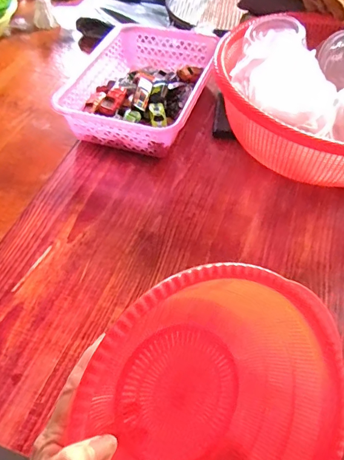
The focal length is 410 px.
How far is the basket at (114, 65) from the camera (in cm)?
72.0
